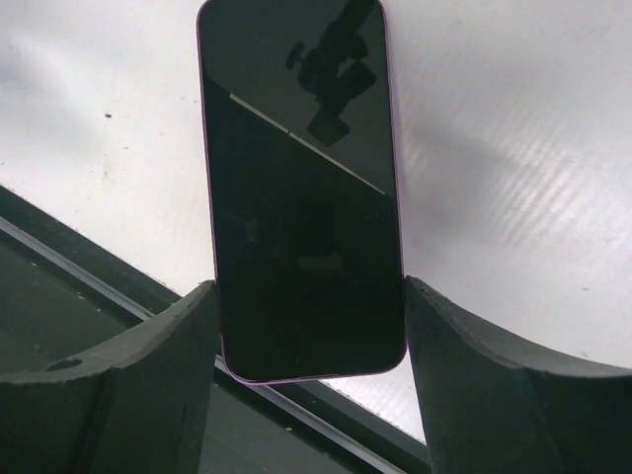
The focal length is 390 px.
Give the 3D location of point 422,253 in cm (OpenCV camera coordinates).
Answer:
(4.6, 0.5, 16.9)

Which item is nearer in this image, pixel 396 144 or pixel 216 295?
pixel 216 295

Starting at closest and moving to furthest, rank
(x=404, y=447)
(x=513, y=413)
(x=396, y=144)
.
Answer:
(x=513, y=413), (x=396, y=144), (x=404, y=447)

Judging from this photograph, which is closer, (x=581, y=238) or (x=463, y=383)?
(x=463, y=383)

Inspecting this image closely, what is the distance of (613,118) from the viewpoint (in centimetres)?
13.6

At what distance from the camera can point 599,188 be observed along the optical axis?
142 millimetres

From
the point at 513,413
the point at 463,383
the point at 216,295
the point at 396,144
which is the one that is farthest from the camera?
the point at 396,144

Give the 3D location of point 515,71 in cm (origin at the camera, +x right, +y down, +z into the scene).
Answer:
(7.3, -6.3, 14.1)

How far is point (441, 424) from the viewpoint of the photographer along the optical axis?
106 millimetres

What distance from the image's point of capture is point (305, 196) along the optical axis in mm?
144

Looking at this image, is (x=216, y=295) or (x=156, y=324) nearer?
(x=156, y=324)

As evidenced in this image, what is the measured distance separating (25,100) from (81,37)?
55 millimetres

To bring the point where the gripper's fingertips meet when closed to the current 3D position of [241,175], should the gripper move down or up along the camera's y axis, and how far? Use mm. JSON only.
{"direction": "up", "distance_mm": 42}

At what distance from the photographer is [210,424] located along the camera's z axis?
0.757 feet

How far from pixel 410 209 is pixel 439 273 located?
0.03 meters

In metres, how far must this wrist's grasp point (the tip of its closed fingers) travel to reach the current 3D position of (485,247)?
0.07

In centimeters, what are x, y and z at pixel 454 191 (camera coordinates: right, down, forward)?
(5.7, -2.1, 15.8)

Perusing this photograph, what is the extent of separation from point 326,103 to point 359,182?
0.03m

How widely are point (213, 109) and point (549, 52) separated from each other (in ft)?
0.40

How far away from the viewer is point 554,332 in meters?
0.16

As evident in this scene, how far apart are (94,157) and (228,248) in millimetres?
122

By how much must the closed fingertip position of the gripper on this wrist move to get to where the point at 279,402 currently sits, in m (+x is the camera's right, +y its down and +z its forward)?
(-0.020, 0.074, 0.070)

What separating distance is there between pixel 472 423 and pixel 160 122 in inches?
7.28

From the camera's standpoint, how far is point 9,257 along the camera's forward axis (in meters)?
0.25

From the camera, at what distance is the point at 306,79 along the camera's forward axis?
0.472 feet

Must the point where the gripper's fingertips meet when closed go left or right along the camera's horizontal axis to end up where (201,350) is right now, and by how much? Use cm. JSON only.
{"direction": "left", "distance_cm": 3.4}

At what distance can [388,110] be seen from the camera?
0.479ft
